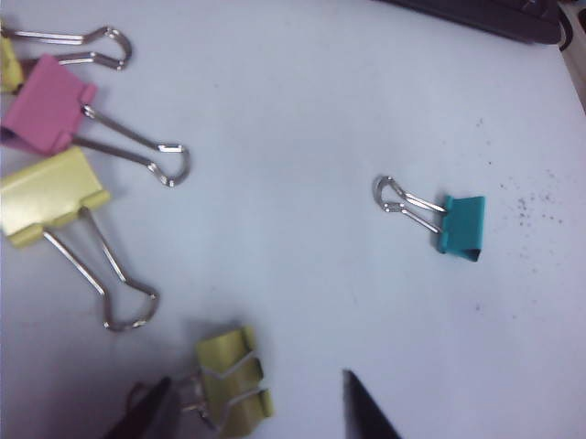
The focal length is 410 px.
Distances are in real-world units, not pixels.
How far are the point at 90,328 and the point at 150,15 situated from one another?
0.334ft

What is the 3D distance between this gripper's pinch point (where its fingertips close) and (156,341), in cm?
3.3

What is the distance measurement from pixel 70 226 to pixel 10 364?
0.114 feet

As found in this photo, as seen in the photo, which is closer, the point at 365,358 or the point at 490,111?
the point at 365,358

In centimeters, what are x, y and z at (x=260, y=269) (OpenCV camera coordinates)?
(-1.3, 1.5, 12.9)

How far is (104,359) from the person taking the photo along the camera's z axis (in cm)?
10.2

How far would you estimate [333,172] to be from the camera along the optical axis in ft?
0.507

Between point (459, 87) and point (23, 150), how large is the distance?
0.620ft

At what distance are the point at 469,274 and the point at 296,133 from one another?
3.58 inches

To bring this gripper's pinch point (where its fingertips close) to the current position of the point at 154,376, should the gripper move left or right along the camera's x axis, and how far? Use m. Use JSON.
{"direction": "left", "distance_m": 0.028}

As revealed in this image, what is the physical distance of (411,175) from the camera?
0.173m

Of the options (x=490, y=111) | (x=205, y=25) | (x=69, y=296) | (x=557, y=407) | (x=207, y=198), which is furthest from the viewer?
(x=490, y=111)

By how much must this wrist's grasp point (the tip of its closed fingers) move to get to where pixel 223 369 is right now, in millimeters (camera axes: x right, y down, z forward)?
(-11, 1, 14)

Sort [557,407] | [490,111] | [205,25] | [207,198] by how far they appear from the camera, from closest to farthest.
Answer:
[207,198], [205,25], [557,407], [490,111]

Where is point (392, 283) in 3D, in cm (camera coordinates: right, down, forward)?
(3.3, 2.3, 15.1)

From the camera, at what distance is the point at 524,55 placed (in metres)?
0.253

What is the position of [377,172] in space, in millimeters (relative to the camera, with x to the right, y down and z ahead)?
(31, -19, 165)

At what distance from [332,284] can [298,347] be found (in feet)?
0.080

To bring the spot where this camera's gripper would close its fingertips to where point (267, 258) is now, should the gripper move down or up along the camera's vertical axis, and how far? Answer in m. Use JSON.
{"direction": "up", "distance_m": 0.026}

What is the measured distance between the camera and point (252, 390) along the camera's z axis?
111 millimetres

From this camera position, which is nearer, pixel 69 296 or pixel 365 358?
pixel 69 296

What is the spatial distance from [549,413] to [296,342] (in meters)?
0.117

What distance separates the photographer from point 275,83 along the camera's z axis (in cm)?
15.5

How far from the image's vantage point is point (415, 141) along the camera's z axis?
181 millimetres

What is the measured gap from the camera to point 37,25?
12.0 cm

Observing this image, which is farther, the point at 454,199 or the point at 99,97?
the point at 454,199

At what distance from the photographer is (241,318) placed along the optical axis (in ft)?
0.398
